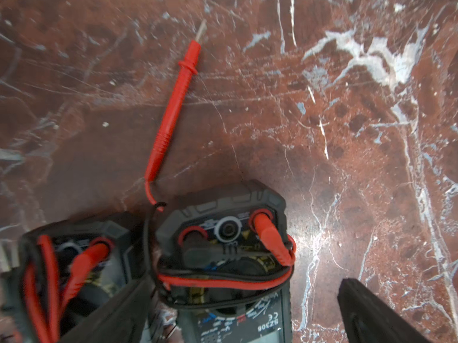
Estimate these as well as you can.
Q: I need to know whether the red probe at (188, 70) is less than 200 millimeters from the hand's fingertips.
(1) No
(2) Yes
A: (2) Yes
